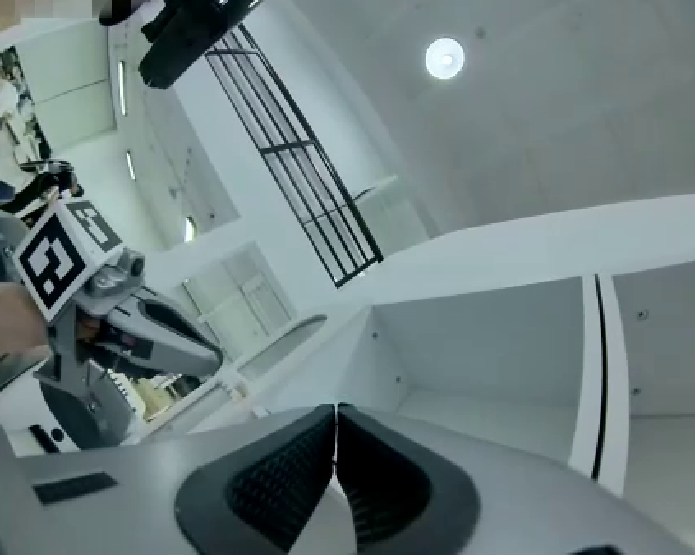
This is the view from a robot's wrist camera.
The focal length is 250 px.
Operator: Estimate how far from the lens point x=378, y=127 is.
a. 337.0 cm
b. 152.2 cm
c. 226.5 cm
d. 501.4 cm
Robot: a.
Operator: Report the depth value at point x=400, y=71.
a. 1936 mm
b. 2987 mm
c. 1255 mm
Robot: b.
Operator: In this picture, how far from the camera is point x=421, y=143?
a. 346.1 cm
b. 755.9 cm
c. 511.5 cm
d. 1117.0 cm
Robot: a.
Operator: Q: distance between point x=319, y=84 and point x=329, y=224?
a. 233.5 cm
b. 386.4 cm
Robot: a.
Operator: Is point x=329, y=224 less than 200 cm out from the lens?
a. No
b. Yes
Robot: a.
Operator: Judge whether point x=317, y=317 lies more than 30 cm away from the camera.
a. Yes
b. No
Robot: a.
